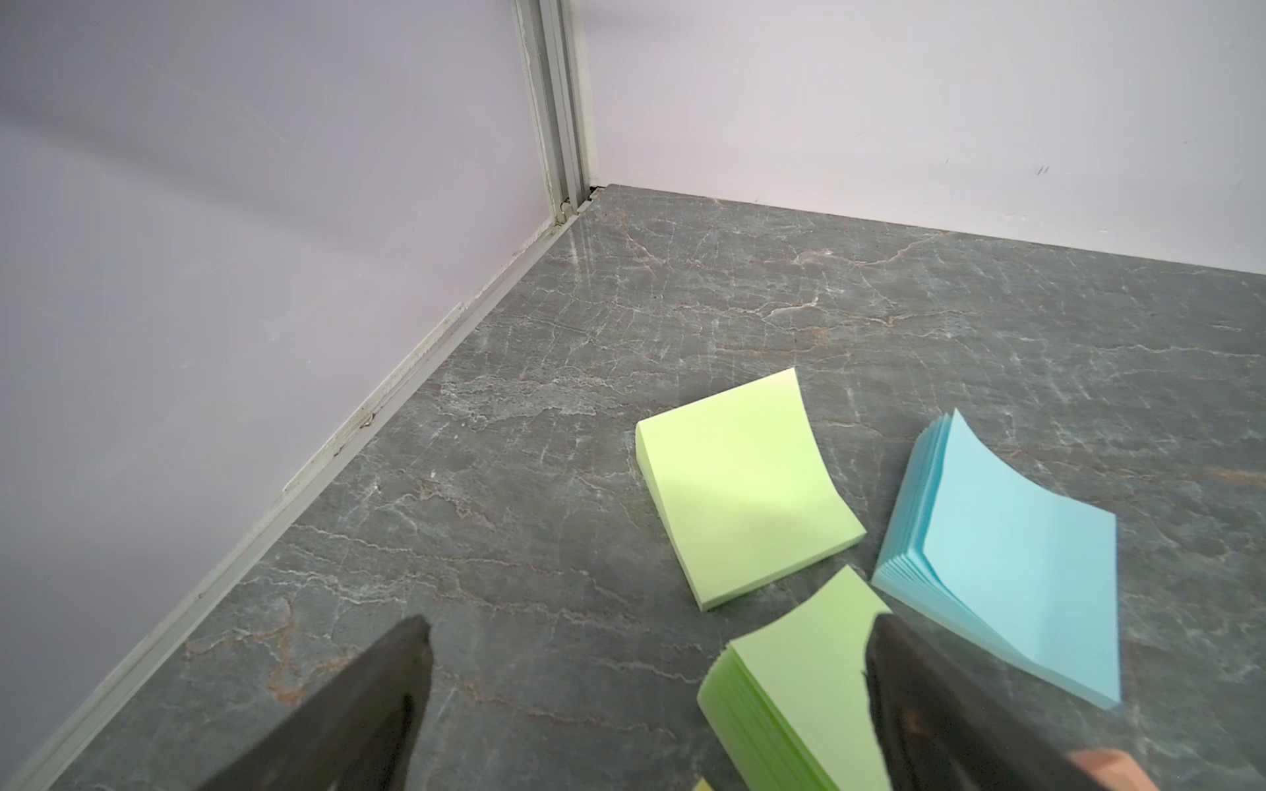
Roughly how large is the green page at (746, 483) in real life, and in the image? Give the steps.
Actual size ≈ 7.7 cm
Edges: (662, 520), (818, 452)
Size in the image = √((818 − 662)² + (520 − 452)²) = 170 px
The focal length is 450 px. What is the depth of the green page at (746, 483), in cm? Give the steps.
Distance = focal length × actual size ÷ size in the image = 450 × 7.7 ÷ 170 = 20.4 cm
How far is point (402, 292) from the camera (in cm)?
32.4
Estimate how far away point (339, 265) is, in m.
0.28
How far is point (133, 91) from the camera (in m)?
0.19
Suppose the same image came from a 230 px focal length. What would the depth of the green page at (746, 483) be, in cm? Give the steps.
Distance = focal length × actual size ÷ size in the image = 230 × 7.7 ÷ 170 = 10.4 cm
